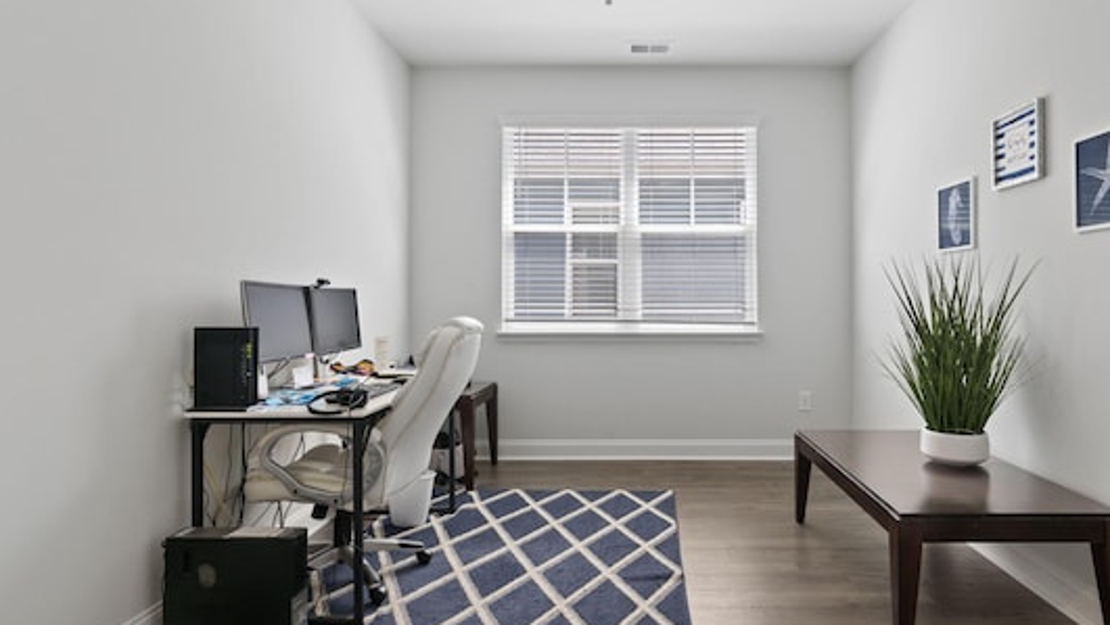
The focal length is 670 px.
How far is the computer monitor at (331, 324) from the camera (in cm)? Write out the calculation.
Edges: (331, 285), (331, 355)
Real size ~ 33.7 cm
Apparent size = 355 - 285 = 70 px
Depth = focal length * real size / apparent size = 670 * 33.7 / 70 = 322.6 cm
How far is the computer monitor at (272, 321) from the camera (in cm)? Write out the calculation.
Edges: (276, 283), (276, 362)
Real size ~ 31.9 cm
Apparent size = 362 - 283 = 79 px
Depth = focal length * real size / apparent size = 670 * 31.9 / 79 = 270.5 cm
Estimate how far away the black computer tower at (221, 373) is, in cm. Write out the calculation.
Edges: (225, 326), (225, 410)
Real size ~ 28.6 cm
Apparent size = 410 - 326 = 84 px
Depth = focal length * real size / apparent size = 670 * 28.6 / 84 = 228.1 cm
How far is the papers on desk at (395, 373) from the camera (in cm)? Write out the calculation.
Edges: (374, 374), (416, 373)
Real size ~ 21.0 cm
Apparent size = sqrt((416 - 374)**2 + (374 - 373)**2) = 42 px
Depth = focal length * real size / apparent size = 670 * 21.0 / 42 = 335.0 cm
